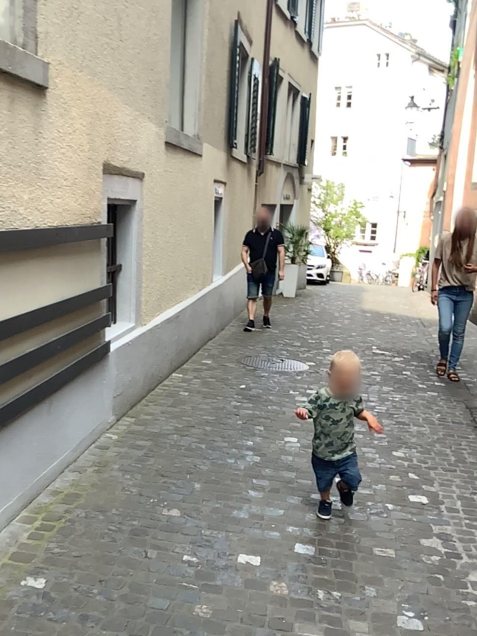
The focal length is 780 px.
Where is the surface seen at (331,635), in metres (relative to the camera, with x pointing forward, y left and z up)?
(2.77, -0.33, -1.13)

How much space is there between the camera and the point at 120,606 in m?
2.78

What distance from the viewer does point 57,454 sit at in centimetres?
387

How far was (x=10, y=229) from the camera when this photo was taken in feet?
10.6

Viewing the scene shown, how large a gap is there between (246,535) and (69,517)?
0.80 meters

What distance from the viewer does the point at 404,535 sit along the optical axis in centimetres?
375

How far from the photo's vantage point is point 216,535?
3499 mm

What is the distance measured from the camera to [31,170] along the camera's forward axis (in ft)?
11.3

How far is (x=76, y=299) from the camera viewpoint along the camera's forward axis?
13.6ft

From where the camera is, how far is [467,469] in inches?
190

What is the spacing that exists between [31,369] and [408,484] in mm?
2260

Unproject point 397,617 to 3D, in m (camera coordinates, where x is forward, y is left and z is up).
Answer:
(2.97, -0.61, -1.14)

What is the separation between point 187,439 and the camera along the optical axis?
4.92 metres

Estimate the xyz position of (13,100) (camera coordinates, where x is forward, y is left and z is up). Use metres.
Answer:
(3.21, 0.92, 0.89)
